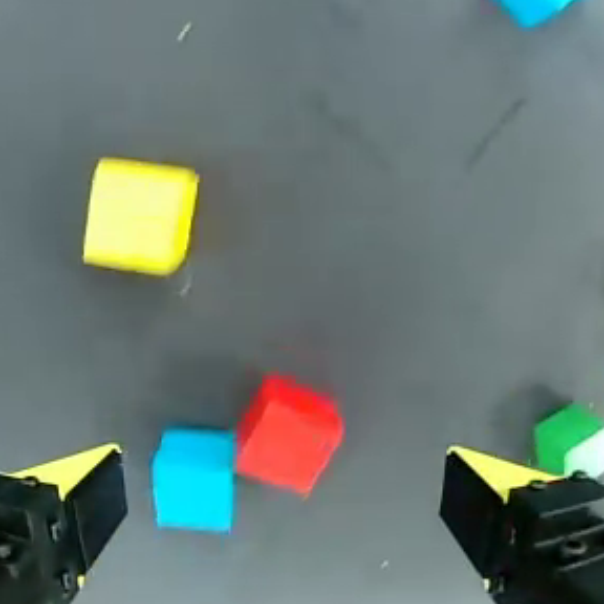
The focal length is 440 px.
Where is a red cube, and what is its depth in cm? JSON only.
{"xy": [292, 424], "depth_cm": 15.0}
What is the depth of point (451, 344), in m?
0.18
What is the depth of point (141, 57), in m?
0.15
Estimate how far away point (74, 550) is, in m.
0.07
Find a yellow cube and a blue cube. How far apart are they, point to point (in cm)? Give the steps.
Yellow cube: at (139, 221), depth ≈ 13.3 cm
Blue cube: at (193, 460), depth ≈ 15.9 cm
Gap across the image ≈ 8.8 cm
Depth gap = 15.9 − 13.3 = 2.6 cm
Total distance = √(gap across the image² + depth gap²) = √(8.8² + 2.6²) = 9.2 cm
